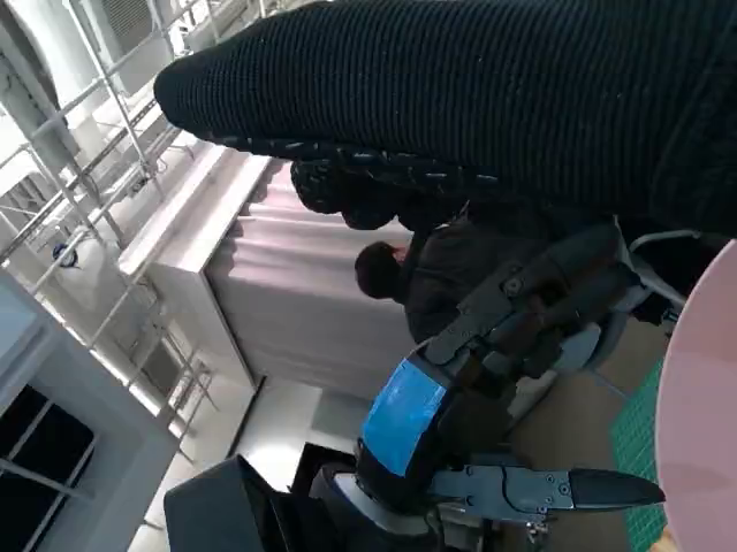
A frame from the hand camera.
Need depth of pixel (570, 294) from the camera. Report lengths in mm. Approximately 199 mm.
I need to know which is nearer the camera, pixel (514, 20) or pixel (413, 370). That would be pixel (514, 20).
How far from the camera would you say pixel (564, 311) is in mm? The depth is 197 mm.
If I'm looking through this camera, how far away is pixel (489, 300) in mm? That's 203 mm.
I want to know how far pixel (232, 535) is from the camera. Report lengths in mm. Close to 166 mm.
